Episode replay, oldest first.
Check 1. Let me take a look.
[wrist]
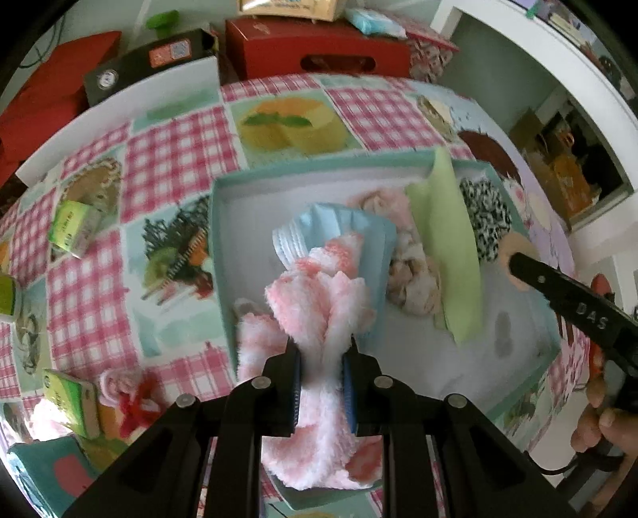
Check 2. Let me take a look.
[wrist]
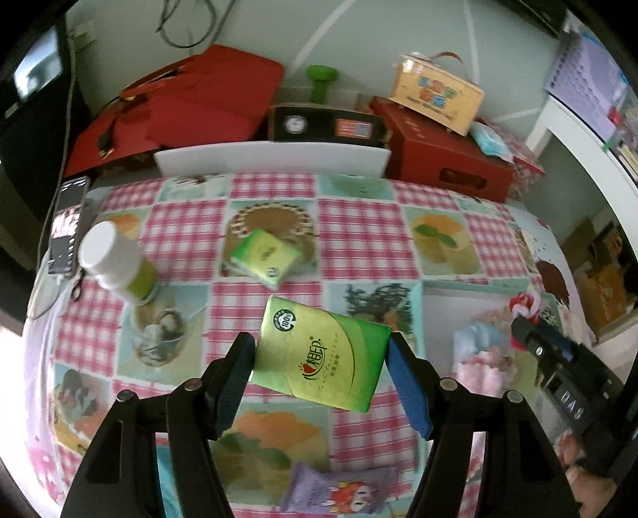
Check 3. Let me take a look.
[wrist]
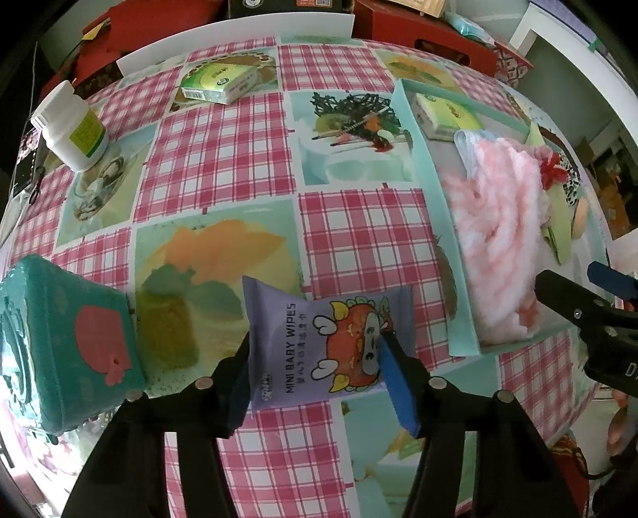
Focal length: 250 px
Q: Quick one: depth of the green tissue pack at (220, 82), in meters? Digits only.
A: 0.149
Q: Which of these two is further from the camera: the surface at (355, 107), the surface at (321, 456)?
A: surface at (355, 107)
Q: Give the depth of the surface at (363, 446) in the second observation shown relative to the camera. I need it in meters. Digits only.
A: 0.186
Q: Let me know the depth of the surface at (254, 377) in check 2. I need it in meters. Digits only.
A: 0.108
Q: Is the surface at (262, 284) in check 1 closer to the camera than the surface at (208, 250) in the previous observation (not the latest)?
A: yes
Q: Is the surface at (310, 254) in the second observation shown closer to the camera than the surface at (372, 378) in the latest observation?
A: no
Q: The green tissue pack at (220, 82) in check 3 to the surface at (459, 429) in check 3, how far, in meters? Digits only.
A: 0.261
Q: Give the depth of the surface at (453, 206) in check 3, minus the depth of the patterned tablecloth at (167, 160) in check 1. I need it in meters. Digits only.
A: -0.062
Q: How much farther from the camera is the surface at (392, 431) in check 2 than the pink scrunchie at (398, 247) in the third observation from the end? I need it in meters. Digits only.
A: 0.039
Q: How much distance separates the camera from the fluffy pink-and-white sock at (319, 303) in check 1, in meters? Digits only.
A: 0.110
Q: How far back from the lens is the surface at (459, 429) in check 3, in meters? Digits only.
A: 0.051
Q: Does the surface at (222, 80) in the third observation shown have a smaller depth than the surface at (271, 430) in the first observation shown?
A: no
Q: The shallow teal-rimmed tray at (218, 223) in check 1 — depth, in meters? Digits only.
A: 0.154
